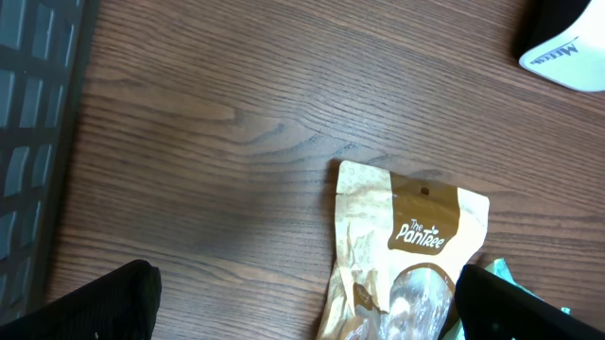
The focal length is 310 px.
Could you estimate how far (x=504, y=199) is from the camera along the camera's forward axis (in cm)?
28.6

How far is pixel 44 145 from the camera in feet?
0.588

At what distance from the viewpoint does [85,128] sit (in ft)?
0.752

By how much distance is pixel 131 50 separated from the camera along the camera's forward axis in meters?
0.228

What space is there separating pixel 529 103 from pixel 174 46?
0.311m

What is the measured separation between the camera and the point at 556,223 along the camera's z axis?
0.297m

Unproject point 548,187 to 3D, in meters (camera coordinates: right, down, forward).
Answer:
(0.235, 0.016, 0.292)

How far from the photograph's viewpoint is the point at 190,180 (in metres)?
0.244

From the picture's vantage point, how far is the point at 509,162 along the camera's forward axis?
28.3 cm

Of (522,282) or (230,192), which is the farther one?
(522,282)

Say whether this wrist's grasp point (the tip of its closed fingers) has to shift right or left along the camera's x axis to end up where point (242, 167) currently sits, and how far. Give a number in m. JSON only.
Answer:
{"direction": "left", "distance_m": 0.049}

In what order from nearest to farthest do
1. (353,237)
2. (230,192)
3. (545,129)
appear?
(353,237) < (230,192) < (545,129)

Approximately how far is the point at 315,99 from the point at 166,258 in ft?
0.581

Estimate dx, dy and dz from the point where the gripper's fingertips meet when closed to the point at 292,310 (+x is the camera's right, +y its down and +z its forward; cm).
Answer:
(-0.9, 8.9, 17.3)

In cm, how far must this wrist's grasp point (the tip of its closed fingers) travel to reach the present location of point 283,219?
16.4

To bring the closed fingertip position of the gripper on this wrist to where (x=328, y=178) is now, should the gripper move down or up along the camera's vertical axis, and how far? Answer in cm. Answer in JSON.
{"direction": "up", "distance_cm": 2.7}

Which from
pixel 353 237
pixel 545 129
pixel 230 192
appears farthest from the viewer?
pixel 545 129

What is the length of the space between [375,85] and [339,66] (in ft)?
0.113

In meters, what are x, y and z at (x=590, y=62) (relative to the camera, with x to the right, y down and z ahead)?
(0.223, -0.084, 0.237)

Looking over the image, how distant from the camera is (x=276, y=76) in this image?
245 mm

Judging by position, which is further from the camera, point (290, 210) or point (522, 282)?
point (522, 282)

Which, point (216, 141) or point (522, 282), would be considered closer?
point (216, 141)

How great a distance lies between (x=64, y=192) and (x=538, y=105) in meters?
0.409

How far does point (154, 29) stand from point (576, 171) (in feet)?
1.300

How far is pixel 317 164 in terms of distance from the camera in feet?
0.845

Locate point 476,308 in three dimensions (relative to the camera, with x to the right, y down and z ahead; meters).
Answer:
(0.048, 0.038, 0.084)

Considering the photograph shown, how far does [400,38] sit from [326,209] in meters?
0.157
